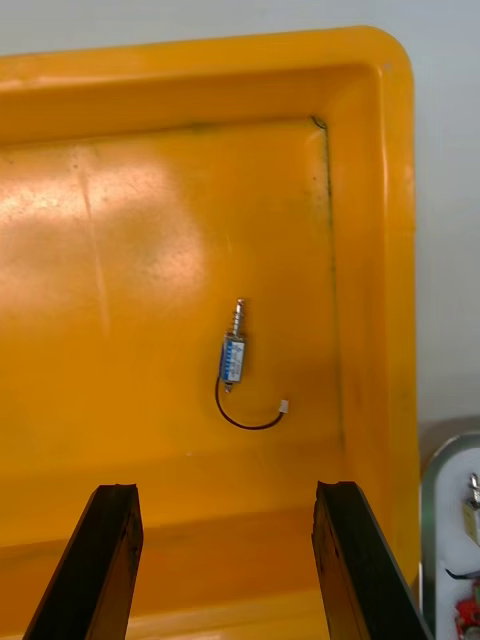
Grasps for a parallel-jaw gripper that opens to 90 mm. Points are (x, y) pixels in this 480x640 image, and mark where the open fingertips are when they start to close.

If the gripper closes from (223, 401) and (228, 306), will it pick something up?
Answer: Yes

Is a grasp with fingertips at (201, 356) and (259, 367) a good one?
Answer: Yes

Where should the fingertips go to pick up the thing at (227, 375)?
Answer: [[205, 345], [258, 351]]

